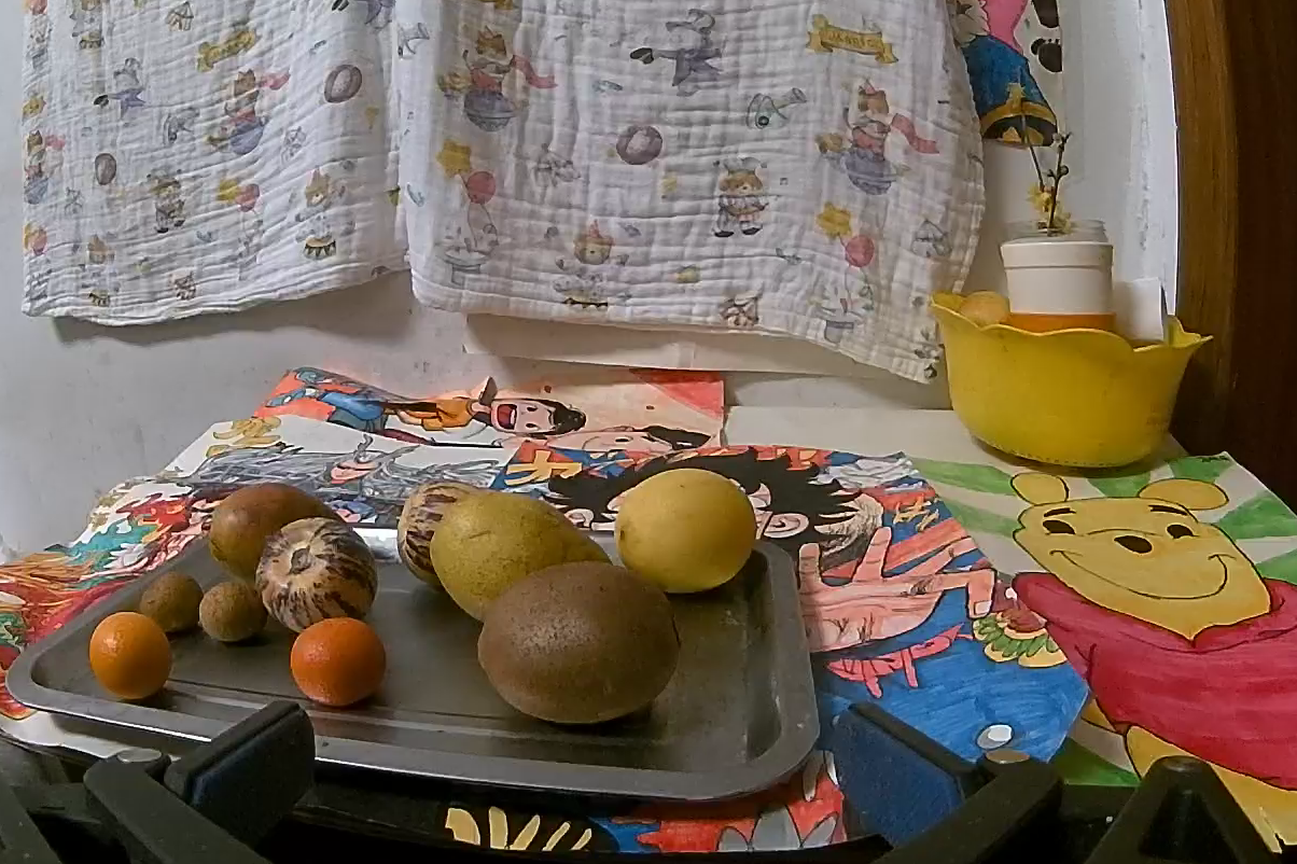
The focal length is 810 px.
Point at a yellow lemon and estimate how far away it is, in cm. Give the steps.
Position in the image: (686, 530)
Edges: (614, 531), (756, 531)
Span in the image = 756 - 614 = 142 px
Real span ~ 6.1 cm
Depth = focal length * real span / span in the image = 810 * 6.1 / 142 = 34.8 cm
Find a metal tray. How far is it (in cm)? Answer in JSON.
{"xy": [765, 722], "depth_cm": 24.7}
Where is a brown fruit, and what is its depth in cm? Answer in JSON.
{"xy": [579, 641], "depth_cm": 24.0}
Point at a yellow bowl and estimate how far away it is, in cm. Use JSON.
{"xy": [1063, 395], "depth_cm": 43.3}
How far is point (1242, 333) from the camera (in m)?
0.420
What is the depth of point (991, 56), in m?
0.515
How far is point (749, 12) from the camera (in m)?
0.535
